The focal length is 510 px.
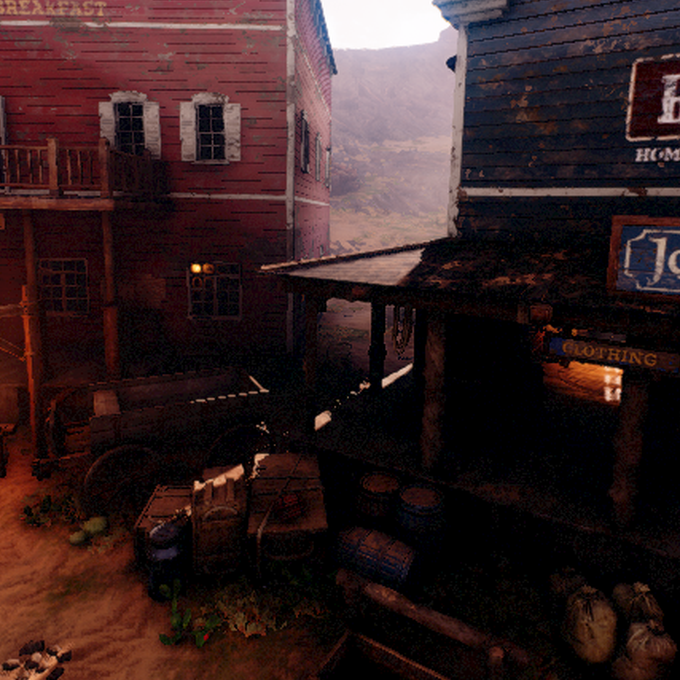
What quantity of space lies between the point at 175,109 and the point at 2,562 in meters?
10.0

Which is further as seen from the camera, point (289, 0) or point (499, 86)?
point (289, 0)

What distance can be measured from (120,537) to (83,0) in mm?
12064

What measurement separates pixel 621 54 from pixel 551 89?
0.96m

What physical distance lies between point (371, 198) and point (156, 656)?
41.3 meters

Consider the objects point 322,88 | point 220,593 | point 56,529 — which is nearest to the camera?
point 220,593

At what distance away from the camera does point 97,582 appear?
6870 mm

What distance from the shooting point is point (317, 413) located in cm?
1219

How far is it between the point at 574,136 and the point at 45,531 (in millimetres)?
9620

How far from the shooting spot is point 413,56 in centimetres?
6533

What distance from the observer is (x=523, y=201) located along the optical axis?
763cm

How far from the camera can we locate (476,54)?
754 centimetres

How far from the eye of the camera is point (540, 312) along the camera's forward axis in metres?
5.58

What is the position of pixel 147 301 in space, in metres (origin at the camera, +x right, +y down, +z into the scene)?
(-5.01, -1.06, 13.50)

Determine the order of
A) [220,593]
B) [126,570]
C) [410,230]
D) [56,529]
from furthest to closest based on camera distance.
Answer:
[410,230] > [56,529] > [126,570] > [220,593]

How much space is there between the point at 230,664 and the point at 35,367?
19.1 ft

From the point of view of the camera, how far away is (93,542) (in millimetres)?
7629

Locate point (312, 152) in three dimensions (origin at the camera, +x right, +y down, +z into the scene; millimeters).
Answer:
(-881, -6343, 16624)

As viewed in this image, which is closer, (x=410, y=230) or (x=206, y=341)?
(x=206, y=341)

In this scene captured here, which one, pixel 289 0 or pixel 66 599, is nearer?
pixel 66 599

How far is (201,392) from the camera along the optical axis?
9.97 meters

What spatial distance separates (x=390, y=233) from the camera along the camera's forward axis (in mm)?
36589

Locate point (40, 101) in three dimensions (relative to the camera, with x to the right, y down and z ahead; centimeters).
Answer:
(-739, -595, 1240)
